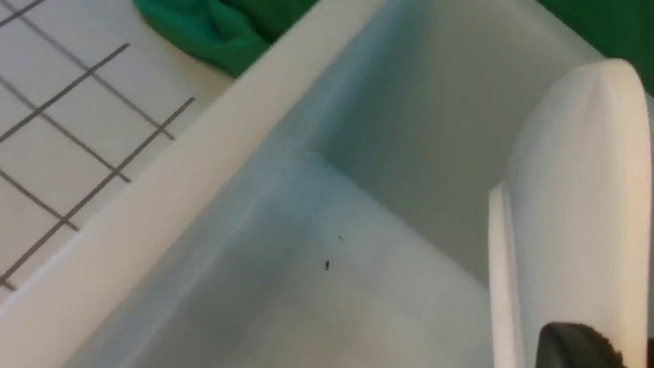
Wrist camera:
<question>What's the range from the camera to the spot at pixel column 241, row 320 in centimeters?</question>
<answer>34.6cm.</answer>
<question>Give me the depth of the spot at pixel column 202, row 39. (in centimeters)</question>
<answer>40.6cm.</answer>
<question>Of the spot at pixel column 287, row 9 and the spot at pixel column 48, row 346, which is a longer way from the camera?</question>
<answer>The spot at pixel column 287, row 9.</answer>
<question>What distance is there between the spot at pixel column 241, row 320 and the spot at pixel column 408, row 127 in centimeters?</question>
<answer>13.0cm.</answer>
<question>Could you estimate how far the spot at pixel column 408, row 127 is from the camera in centimeters?</question>
<answer>38.0cm.</answer>
<question>Could you estimate how far the spot at pixel column 378, row 231 is from the camera in centimeters?</question>
<answer>41.9cm.</answer>
<question>Estimate the camera's range to the spot at pixel column 139, row 54. (in centimeters)</question>
<answer>40.6cm.</answer>
